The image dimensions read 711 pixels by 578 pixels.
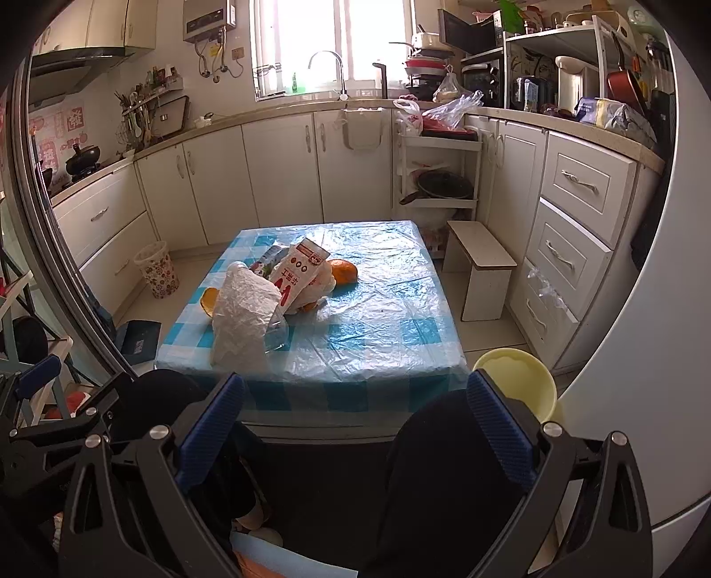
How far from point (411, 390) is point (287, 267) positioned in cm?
27.2

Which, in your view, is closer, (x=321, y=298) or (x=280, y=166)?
(x=321, y=298)

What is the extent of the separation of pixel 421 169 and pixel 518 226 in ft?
1.851

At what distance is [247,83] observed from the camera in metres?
1.305

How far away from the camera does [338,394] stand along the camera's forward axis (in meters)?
0.348

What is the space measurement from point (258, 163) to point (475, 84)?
4.221ft

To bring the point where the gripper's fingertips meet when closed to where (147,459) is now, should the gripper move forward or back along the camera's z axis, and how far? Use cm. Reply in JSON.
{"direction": "back", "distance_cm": 8.0}

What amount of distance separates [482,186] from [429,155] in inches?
12.54

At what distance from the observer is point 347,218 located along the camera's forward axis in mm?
1422

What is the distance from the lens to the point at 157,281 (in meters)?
1.167

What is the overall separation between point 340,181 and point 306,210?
244 millimetres

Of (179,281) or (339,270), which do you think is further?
(179,281)

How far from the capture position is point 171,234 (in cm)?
141.3

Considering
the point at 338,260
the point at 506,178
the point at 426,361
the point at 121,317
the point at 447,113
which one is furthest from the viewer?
the point at 121,317

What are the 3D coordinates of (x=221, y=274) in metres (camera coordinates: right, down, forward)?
(-0.306, -0.054, 0.568)

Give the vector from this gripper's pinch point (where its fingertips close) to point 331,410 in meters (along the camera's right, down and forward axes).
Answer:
(-0.035, 0.121, 0.233)

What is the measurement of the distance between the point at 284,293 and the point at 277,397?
16.4 centimetres

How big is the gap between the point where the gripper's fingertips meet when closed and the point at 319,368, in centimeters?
24.5

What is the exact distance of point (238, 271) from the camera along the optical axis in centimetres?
40.2

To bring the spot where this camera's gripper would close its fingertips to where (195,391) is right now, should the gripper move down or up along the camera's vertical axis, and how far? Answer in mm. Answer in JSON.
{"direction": "down", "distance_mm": 69}

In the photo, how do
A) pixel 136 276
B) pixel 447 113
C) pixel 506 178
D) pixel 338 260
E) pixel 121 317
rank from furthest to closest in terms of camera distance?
pixel 136 276 > pixel 121 317 > pixel 447 113 > pixel 506 178 > pixel 338 260

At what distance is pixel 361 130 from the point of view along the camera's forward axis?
3.386 ft

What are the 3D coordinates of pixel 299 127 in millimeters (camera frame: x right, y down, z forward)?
(-271, -818, 1110)

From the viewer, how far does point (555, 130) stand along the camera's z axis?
0.511 m

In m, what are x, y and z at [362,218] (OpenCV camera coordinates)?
(0.035, -0.424, 1.428)

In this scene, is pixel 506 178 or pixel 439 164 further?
pixel 439 164

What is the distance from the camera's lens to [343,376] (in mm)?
347
